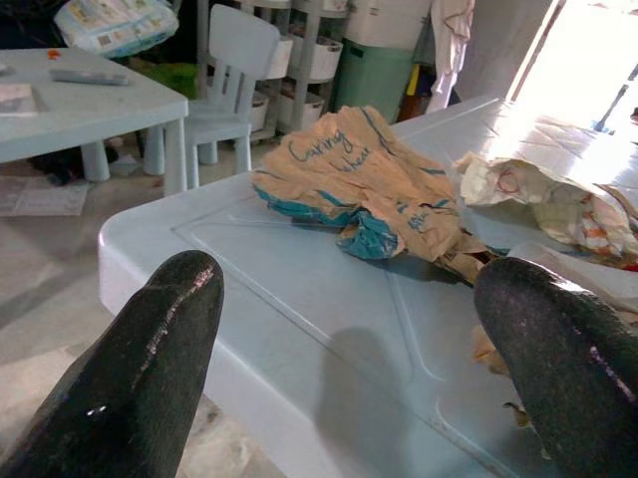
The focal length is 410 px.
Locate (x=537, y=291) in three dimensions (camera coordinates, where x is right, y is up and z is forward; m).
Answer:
(0.044, -0.011, 0.084)

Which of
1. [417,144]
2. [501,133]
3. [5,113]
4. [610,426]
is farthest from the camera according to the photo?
[5,113]

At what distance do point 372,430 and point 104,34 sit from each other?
1.58m

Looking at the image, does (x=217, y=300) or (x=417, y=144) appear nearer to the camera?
(x=217, y=300)

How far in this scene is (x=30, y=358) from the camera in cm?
87.5

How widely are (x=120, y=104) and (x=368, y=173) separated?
3.007 ft

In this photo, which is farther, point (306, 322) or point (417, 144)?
point (417, 144)

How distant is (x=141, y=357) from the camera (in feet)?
0.20

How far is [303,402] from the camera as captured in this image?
0.15m

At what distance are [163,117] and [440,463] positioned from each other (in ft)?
3.44

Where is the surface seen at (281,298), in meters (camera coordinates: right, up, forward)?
(-0.019, -0.027, 0.189)

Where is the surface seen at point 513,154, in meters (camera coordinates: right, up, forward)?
(0.231, 0.103, 0.490)

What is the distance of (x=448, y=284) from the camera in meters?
0.23

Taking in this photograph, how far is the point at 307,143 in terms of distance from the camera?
26.7cm

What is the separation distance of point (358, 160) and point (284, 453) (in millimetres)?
170

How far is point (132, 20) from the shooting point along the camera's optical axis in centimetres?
136.9

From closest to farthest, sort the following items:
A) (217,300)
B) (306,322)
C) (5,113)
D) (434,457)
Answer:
(217,300) → (434,457) → (306,322) → (5,113)

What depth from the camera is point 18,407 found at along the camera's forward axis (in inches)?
31.68

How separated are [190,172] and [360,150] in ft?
3.82

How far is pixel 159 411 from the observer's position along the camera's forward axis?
6.5 cm

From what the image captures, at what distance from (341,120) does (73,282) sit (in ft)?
3.34

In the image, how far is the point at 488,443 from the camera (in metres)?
0.15

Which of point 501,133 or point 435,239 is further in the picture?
point 501,133
